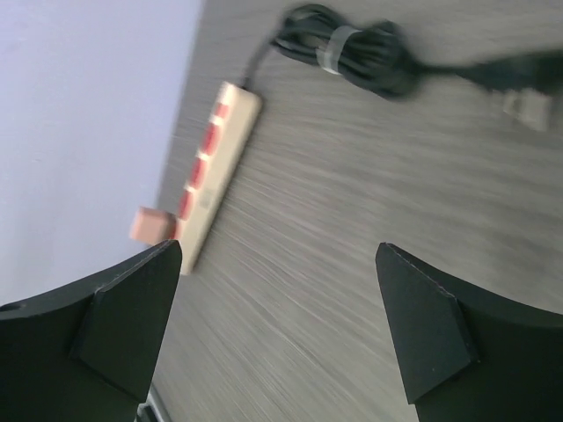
Input: Find the depth of point (88, 285). (Unit: cm) Round it.
Output: 9cm from the camera.
Input: Is point (94, 79) nearer than 26cm to the camera or not? Return a boolean.
Output: false
Input: How far from the camera would you say point (522, 230) is in cm? Round it.
Output: Its depth is about 19cm.
Input: Which is the closer of the two, point (251, 397) or point (397, 271)?
Output: Going with point (397, 271).
Input: How far into the scene is point (28, 345), counting from the camera in cm? Round it.
Output: Approximately 6cm.
Input: Distance of point (18, 73) from the lens in cm? Round it.
Output: It's about 47cm away.
